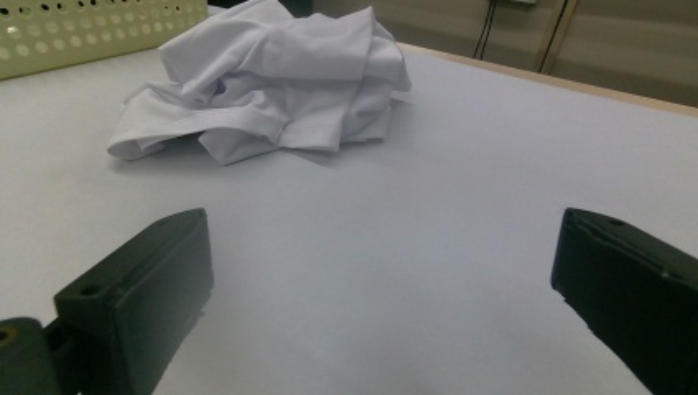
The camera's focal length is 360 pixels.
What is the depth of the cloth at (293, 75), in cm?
24.7
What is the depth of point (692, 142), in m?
0.285
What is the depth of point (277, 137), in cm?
24.6
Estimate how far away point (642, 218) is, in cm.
20.8
